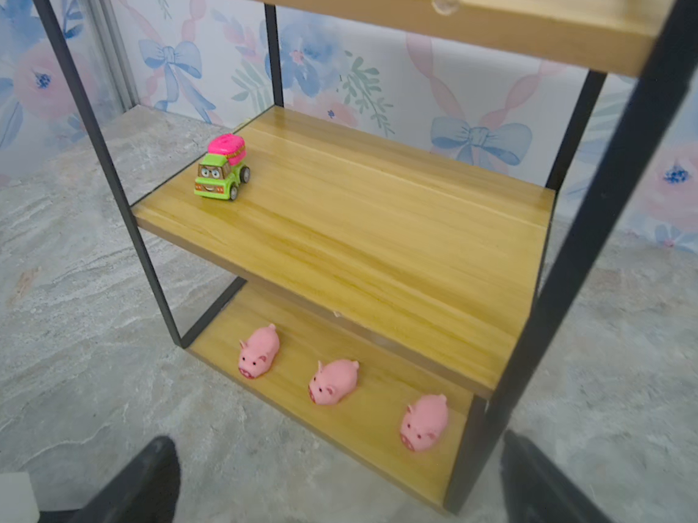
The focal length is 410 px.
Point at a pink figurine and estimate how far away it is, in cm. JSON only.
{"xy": [426, 418], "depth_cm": 34.5}
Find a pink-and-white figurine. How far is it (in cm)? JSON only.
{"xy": [258, 350], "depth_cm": 39.0}
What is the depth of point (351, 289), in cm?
26.5
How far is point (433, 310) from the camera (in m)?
0.255
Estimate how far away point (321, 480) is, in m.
0.345
